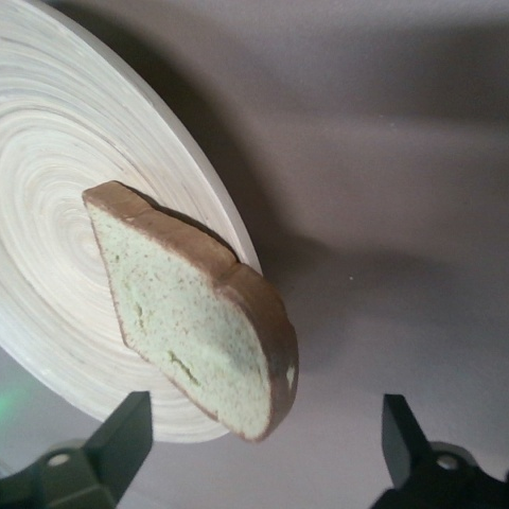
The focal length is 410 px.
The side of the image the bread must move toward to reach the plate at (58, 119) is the left.
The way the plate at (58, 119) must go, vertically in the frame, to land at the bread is down.
